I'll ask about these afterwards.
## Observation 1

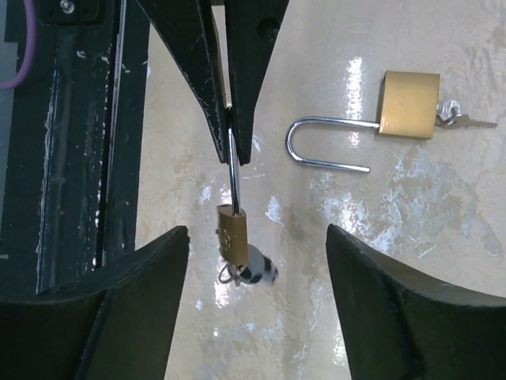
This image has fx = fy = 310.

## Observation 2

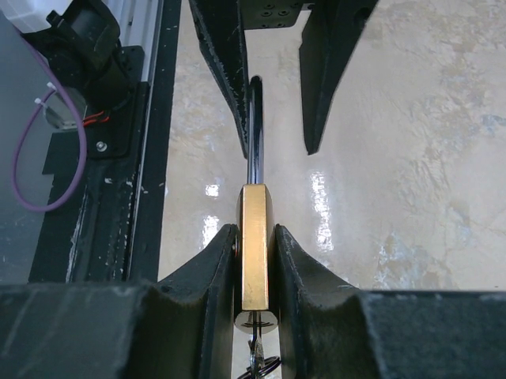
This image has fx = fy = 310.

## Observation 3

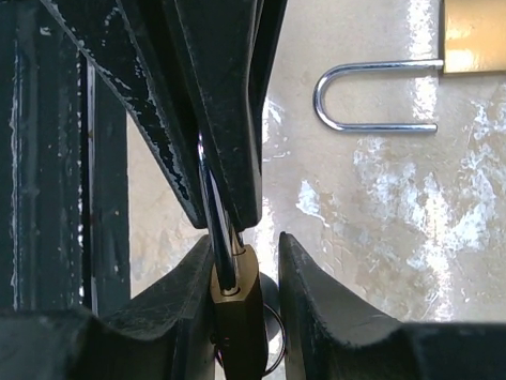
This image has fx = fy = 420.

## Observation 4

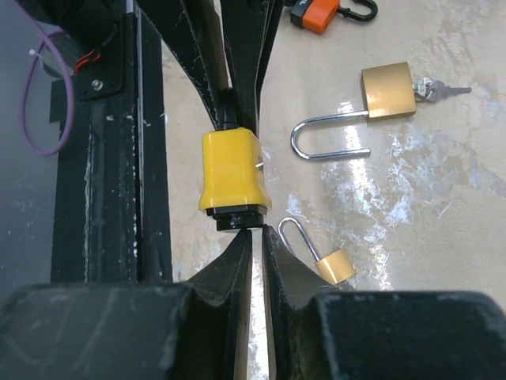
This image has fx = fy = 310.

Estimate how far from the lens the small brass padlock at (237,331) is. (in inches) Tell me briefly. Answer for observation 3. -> Roughly 4 inches.
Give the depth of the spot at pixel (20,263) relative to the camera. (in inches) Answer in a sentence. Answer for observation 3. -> That's 13 inches.
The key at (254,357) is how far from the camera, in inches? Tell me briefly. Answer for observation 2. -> 4 inches.
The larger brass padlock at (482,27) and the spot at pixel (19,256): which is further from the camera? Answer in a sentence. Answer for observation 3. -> It would be the spot at pixel (19,256).
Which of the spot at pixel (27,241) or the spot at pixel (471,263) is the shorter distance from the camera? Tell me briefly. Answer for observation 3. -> Looks like the spot at pixel (471,263).
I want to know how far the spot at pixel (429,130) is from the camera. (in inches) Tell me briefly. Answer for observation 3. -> Maybe 10 inches.
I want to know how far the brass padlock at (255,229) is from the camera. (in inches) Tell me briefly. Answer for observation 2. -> Approximately 4 inches.
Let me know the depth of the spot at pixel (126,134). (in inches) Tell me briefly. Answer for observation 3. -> Maybe 13 inches.
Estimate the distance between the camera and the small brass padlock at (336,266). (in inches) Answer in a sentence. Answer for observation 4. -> I'd estimate 11 inches.
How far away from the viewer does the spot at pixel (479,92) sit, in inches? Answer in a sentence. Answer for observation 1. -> It's about 11 inches away.
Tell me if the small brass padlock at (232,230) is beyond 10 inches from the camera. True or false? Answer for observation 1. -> false
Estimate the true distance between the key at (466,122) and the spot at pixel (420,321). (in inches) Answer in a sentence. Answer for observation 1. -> That's roughly 11 inches.
